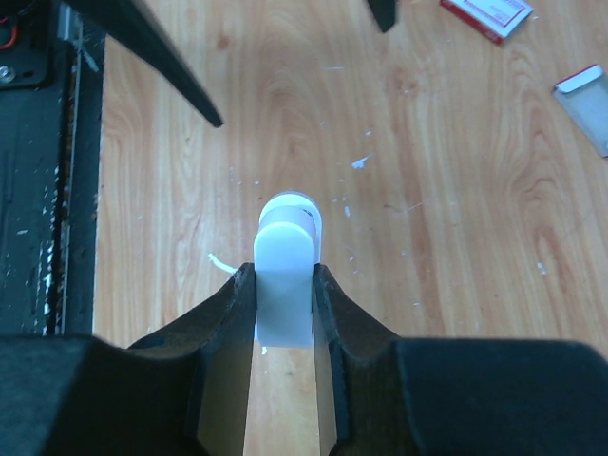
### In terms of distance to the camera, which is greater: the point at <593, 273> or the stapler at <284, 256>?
The point at <593, 273>.

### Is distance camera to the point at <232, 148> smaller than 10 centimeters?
No.

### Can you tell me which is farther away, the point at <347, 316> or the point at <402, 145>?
The point at <402, 145>.

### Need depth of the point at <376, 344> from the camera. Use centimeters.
Roughly 7.3 centimeters.

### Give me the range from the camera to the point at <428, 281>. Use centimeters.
Roughly 28.2 centimeters.

